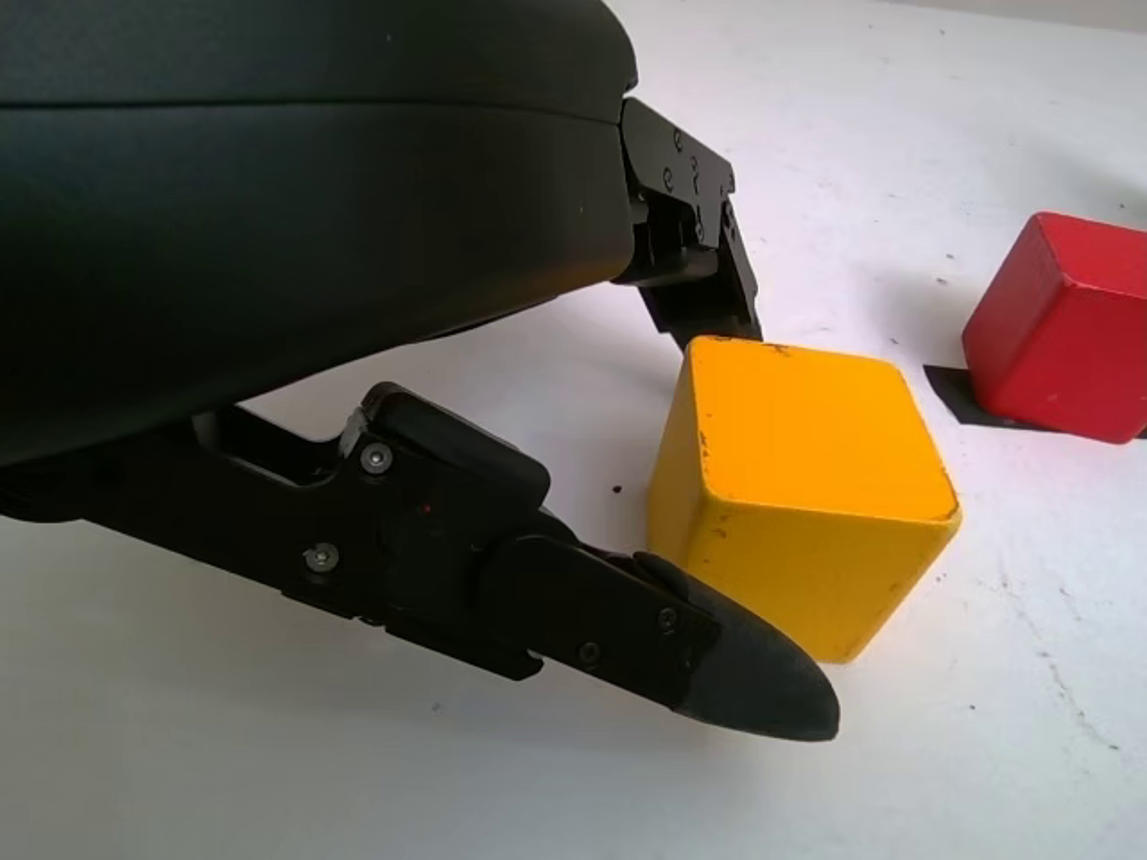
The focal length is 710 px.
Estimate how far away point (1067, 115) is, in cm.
43.3
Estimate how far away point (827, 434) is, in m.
0.127
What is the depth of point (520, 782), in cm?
12.7
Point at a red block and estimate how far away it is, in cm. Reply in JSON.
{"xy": [1058, 330], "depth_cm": 19.1}
